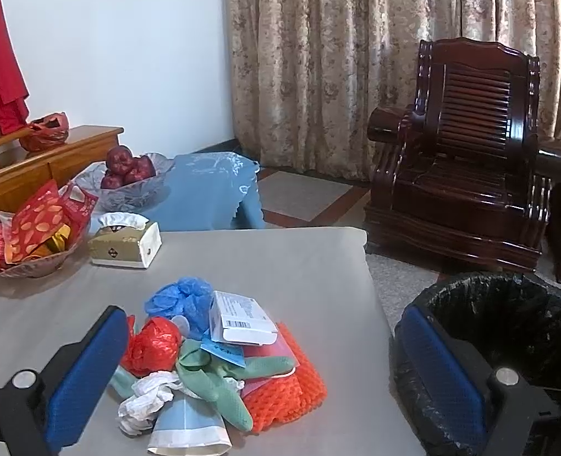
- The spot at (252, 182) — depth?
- Roughly 1227 millimeters.
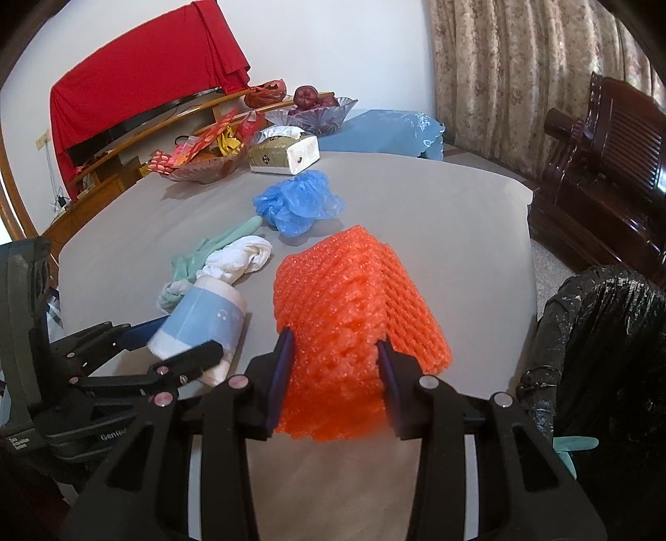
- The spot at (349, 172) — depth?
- Roughly 399 millimeters.
